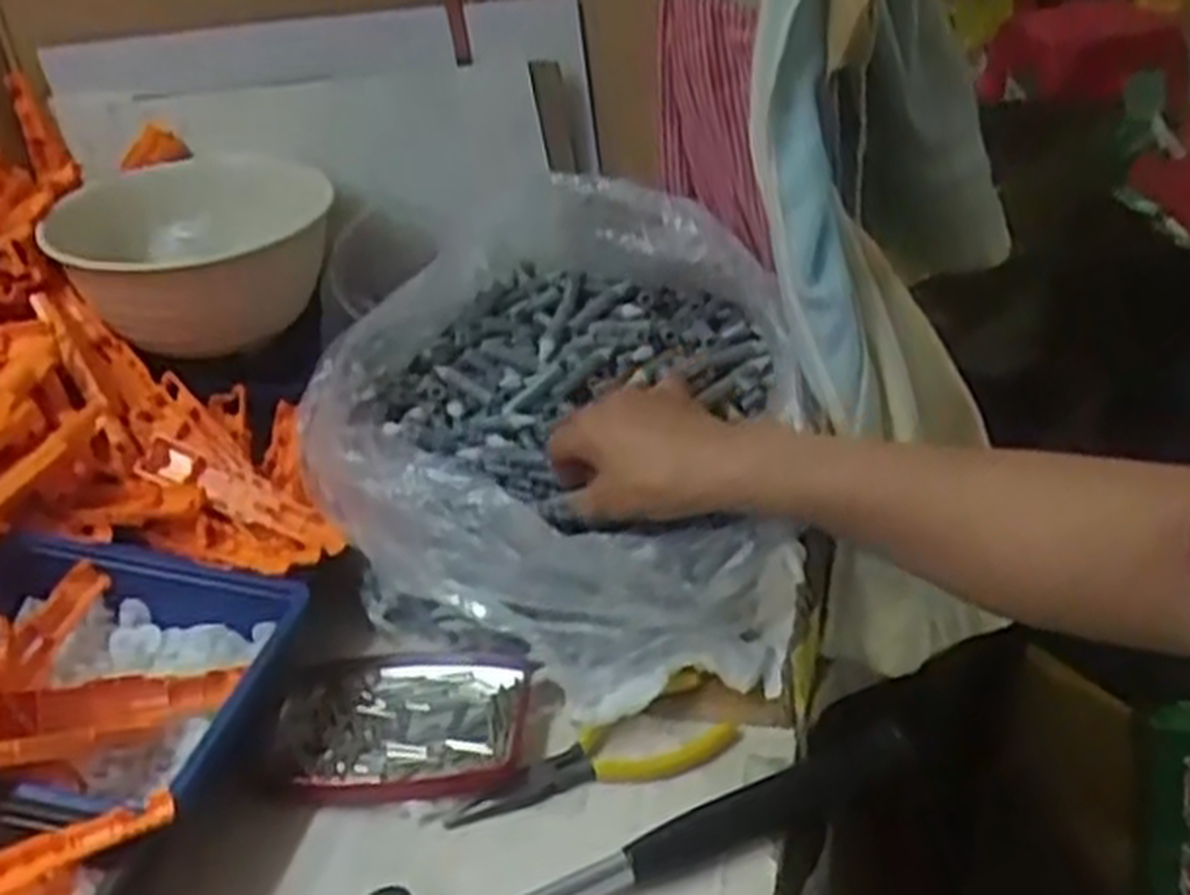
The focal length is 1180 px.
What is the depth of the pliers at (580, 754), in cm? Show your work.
Edge pixels: (444, 827), (704, 676)
Real size parallel to the image plane ≈ 12.9 cm
Size in the image = √((704 - 444)² + (827 - 676)²) = 301 px
Depth = focal length × real size / size in the image = 1180 × 12.9 / 301 = 50.6 cm
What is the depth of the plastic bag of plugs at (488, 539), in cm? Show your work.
Edge pixels: (574, 174), (574, 718)
Real size parallel to the image plane ≈ 28.5 cm
Size in the image = 718 - 174 = 544 px
Depth = focal length × real size / size in the image = 1180 × 28.5 / 544 = 61.8 cm
